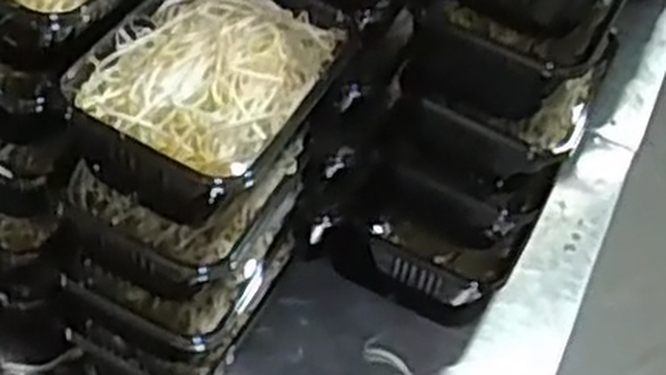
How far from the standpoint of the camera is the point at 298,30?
0.606 m

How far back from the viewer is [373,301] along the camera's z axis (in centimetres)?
77.4

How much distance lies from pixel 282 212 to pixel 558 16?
21.6 centimetres

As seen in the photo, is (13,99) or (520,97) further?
(520,97)

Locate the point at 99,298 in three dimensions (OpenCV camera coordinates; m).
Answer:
(-0.147, 0.070, 0.608)

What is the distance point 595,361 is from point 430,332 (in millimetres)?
1175

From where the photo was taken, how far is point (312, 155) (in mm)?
711

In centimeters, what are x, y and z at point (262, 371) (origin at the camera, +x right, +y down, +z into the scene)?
(-5.2, 13.4, 72.3)

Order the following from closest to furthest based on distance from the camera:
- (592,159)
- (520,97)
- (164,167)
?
(164,167), (520,97), (592,159)

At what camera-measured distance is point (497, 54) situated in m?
0.615

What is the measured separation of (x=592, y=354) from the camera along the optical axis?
1853 mm

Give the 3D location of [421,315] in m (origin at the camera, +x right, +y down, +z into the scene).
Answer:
(0.067, 0.098, 0.772)

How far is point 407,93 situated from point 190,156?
0.207m

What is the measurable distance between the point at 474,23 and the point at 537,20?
43 millimetres

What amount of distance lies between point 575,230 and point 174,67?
453mm

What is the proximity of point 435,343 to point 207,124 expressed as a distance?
31.7 centimetres

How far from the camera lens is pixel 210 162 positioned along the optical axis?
52.5cm

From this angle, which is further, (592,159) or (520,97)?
(592,159)

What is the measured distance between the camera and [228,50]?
55.1 cm

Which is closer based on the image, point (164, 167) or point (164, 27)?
point (164, 167)

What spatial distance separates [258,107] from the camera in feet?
1.775

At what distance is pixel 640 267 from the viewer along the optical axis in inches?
71.38

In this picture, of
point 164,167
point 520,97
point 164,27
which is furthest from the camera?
point 520,97
